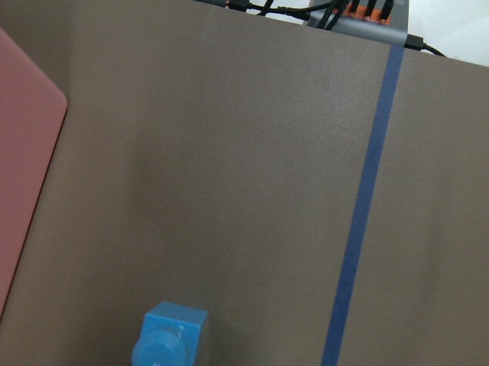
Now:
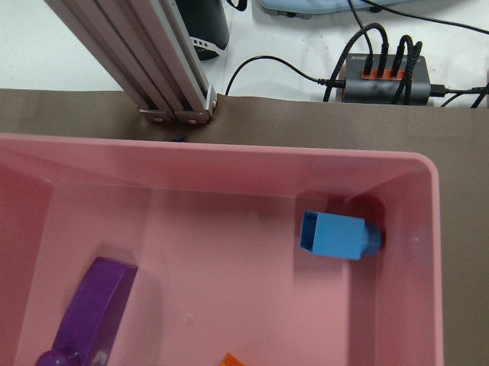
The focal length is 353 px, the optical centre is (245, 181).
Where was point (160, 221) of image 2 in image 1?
out of view
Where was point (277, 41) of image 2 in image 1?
out of view
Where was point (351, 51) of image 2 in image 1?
out of view
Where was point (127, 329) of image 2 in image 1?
out of view
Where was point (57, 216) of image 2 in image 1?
out of view
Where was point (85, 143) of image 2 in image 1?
out of view
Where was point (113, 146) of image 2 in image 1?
out of view
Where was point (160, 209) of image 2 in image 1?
out of view
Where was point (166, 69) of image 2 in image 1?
out of view
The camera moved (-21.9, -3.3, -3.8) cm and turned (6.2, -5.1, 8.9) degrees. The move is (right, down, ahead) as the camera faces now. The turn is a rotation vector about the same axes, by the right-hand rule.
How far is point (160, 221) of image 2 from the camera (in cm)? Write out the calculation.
In image 1: out of view, so can't triangulate
Estimated depth ~ 32.1 cm
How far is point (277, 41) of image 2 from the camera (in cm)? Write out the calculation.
In image 1: out of view, so can't triangulate
Estimated depth ~ 47.9 cm
